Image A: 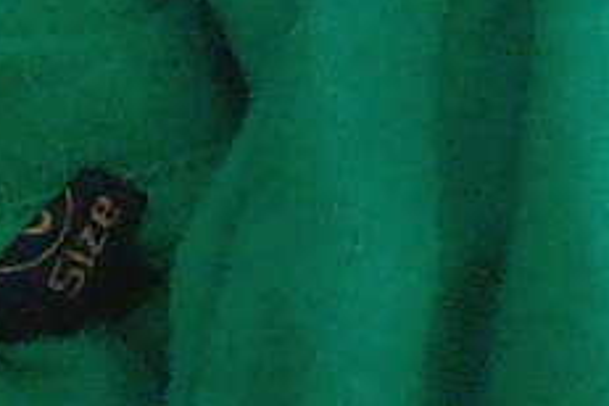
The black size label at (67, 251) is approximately 0.013 metres in width.
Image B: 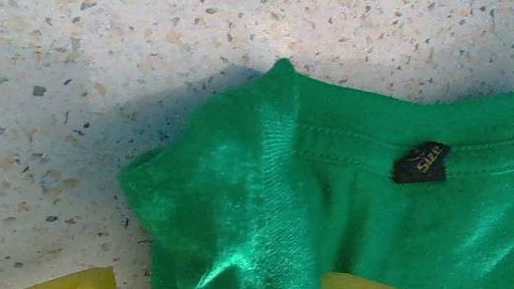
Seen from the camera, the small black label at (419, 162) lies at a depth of 0.128 metres.
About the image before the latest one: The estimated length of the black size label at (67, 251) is 0.019 metres.
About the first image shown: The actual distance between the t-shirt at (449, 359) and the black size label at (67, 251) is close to 0.047 metres.
